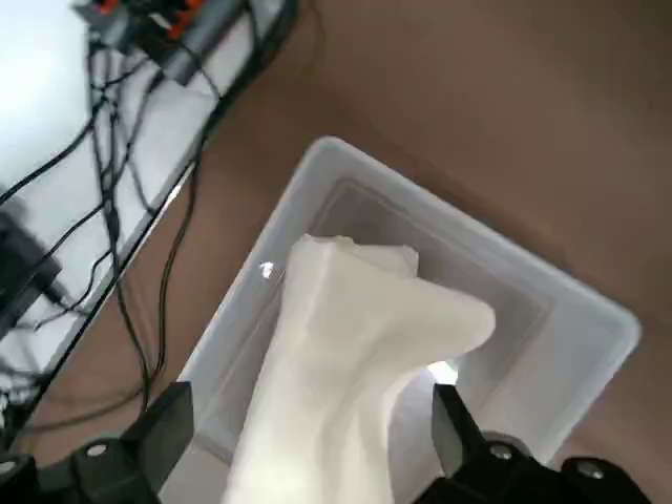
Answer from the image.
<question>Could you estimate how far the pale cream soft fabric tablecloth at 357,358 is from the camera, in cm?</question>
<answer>Approx. 21.7 centimetres.</answer>
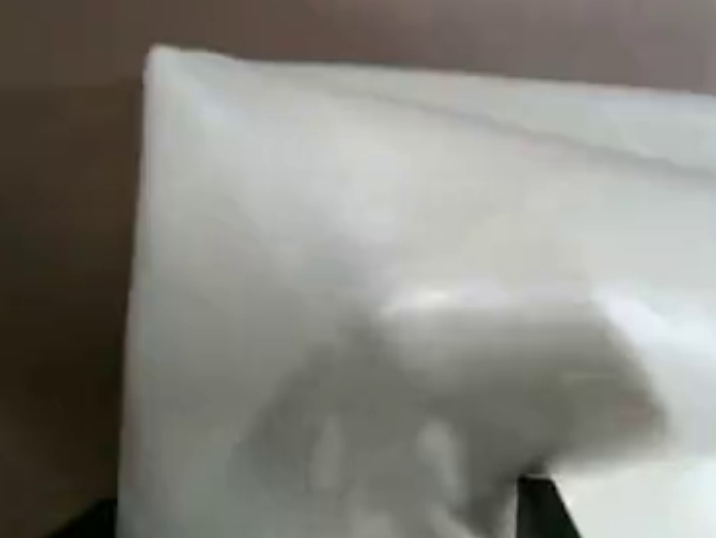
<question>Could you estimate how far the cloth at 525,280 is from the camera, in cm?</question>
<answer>Approx. 12.5 centimetres.</answer>
